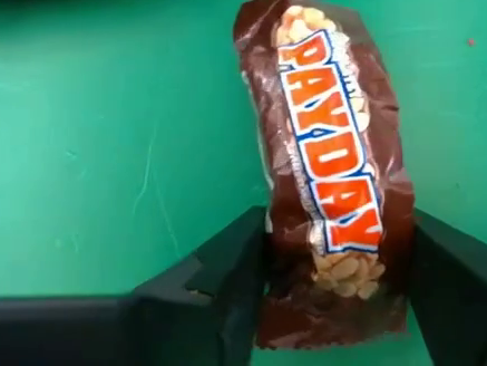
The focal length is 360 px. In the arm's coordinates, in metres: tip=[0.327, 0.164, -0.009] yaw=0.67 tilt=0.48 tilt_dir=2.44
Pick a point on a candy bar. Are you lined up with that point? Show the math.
Candy bar: at (327, 167)
Spot straight below the gripper: (328, 228)
Offset right in the picture ≈ 0.000 m
Offset up in the picture ≈ 0.016 m
Picture right, in the arm's axes = (cos(yaw), sin(yaw)) = (cos(0.67), sin(0.67)) = (0.784, 0.621)
Picture up, in the arm's axes = (-sin(yaw), cos(yaw)) = (-0.621, 0.784)
Move = offset right × picture right + offset up × picture up = 0.000 × (0.784, 0.621) + 0.016 × (-0.621, 0.784) = (-0.010, 0.013) m
New position = tip + move = (0.327, 0.164) + (-0.010, 0.013) = (0.317, 0.177) m
Length of the move = √((-0.010)² + 0.013²) = 0.016 m
Lined up (within 0.02 m)? 0.016 < 0.02, so yes
